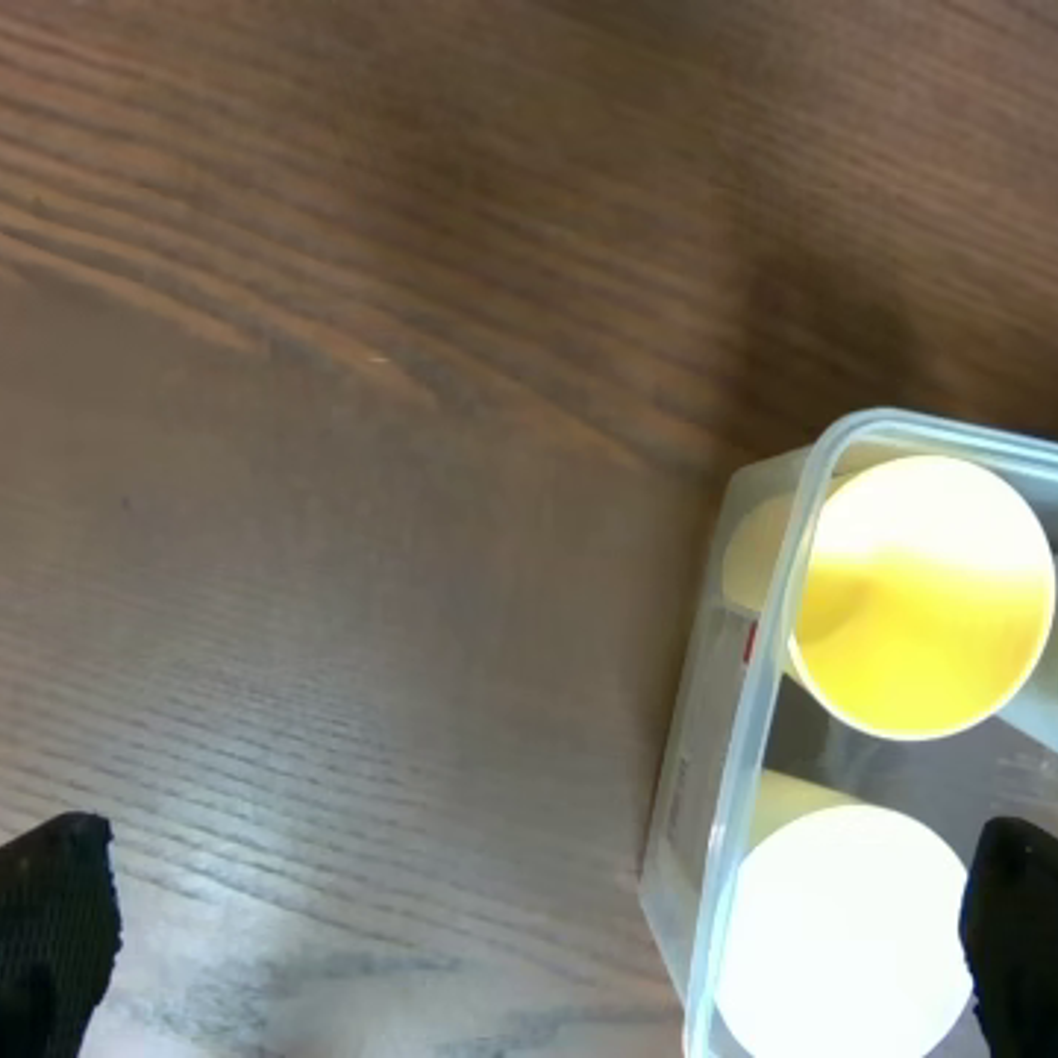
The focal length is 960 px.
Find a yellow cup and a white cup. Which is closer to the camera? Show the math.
Yellow cup: pixel (927, 586), depth ≈ 30.3 cm
White cup: pixel (844, 983), depth ≈ 25.2 cm
Depths: 25.2 < 30.3
Answer: white cup
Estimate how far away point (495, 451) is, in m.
0.327
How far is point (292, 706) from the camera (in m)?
0.320
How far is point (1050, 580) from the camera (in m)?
0.255
